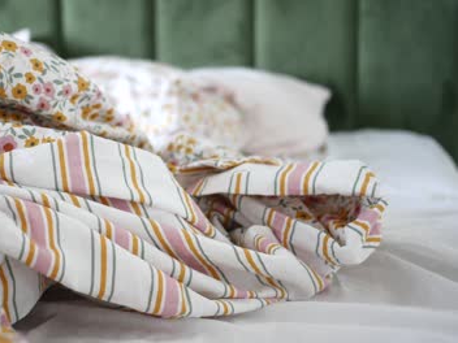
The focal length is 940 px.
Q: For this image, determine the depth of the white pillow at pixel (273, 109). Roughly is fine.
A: about 262 centimeters
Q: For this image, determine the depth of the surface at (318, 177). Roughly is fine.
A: about 159 centimeters
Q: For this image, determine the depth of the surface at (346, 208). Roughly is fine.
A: about 163 centimeters
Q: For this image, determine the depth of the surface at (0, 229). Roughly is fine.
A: about 135 centimeters
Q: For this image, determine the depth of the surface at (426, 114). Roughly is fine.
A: about 297 centimeters
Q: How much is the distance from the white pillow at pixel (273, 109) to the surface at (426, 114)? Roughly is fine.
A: about 63 centimeters
